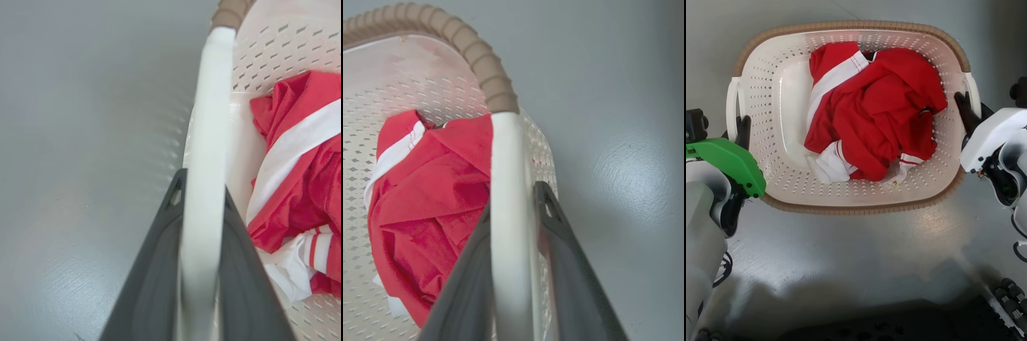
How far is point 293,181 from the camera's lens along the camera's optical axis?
0.15 meters

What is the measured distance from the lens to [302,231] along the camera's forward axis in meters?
0.17

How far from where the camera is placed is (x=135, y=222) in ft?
0.74

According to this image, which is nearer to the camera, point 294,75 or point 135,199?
point 294,75

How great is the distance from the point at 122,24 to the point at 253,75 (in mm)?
133

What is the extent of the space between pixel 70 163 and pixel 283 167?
6.98 inches

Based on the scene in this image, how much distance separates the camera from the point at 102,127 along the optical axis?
8.46 inches

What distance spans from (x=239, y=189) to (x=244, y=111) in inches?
2.72

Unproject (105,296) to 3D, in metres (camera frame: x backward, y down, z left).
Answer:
(-0.225, 0.120, 0.061)

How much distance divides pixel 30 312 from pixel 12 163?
132 mm

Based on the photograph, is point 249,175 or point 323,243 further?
point 249,175

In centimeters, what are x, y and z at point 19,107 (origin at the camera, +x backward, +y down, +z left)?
(-20.1, -5.4, 12.7)

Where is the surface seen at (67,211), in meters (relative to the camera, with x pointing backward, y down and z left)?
(-0.214, 0.037, 0.092)

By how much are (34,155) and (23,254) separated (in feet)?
0.28

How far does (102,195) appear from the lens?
0.22m

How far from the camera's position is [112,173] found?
0.716 ft

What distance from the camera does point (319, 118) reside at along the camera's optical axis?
156mm

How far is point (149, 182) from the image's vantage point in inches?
8.82

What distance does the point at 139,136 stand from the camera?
0.725 ft

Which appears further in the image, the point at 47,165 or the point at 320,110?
the point at 47,165
